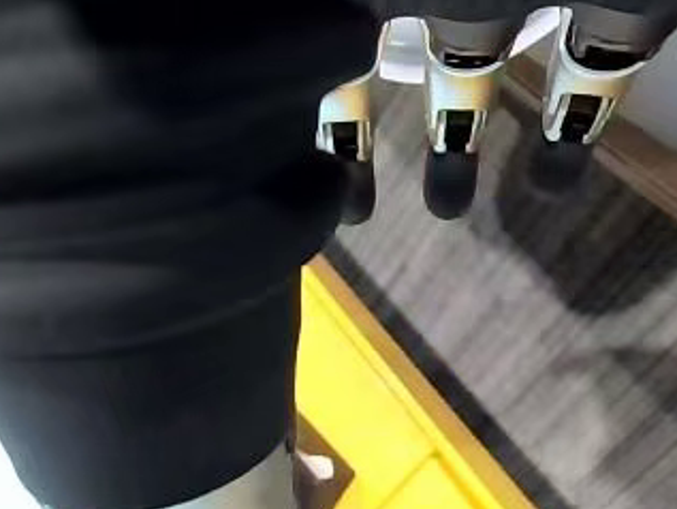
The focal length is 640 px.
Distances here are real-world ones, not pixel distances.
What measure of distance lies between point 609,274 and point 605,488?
20.4 centimetres

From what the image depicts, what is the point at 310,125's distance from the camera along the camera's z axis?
0.062 meters

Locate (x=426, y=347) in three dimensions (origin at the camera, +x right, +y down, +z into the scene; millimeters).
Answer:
(100, 105, 726)

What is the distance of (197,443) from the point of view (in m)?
0.059

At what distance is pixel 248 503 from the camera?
6.6 centimetres

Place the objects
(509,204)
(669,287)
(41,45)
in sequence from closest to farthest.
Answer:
(41,45) → (669,287) → (509,204)

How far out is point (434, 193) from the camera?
20.2cm

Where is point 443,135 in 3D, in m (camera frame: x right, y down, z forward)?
(0.030, -0.033, 0.194)

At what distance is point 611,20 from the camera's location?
0.122m

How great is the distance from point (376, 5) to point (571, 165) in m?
0.123

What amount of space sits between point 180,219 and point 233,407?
0.019m

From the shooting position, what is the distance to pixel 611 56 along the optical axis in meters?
0.137

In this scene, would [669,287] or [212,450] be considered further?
[669,287]

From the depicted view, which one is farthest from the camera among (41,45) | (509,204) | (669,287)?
(509,204)

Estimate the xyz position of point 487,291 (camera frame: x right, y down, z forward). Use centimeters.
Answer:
(16.1, 4.0, 69.3)

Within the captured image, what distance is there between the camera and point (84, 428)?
0.186 feet

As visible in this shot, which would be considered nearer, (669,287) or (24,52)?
(24,52)

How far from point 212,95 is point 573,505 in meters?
0.650

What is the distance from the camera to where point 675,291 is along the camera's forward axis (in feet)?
1.906

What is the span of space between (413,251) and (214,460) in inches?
27.74

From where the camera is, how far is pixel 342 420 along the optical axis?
0.516m

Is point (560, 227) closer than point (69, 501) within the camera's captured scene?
No
